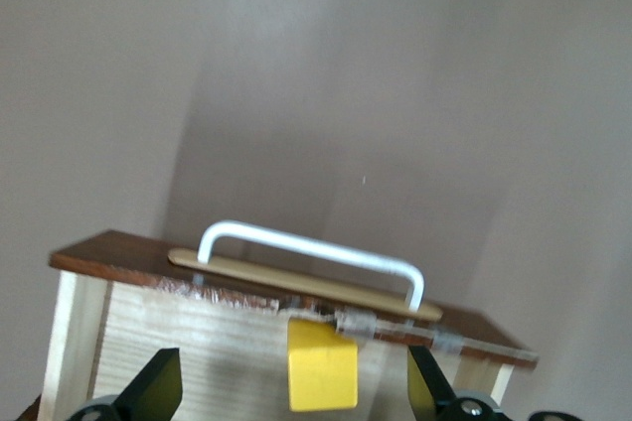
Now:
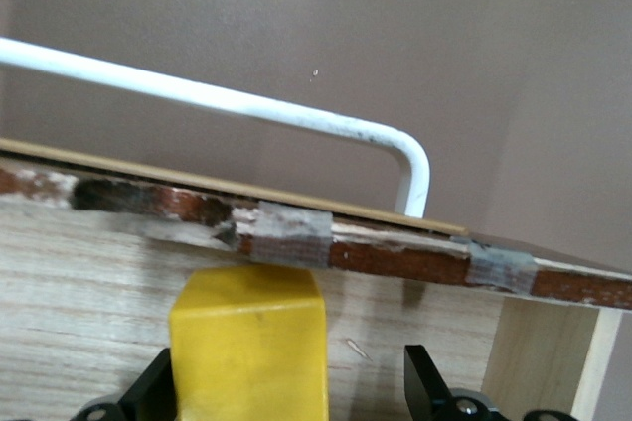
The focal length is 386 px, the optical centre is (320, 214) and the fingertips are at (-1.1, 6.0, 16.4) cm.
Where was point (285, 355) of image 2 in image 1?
[338, 371]
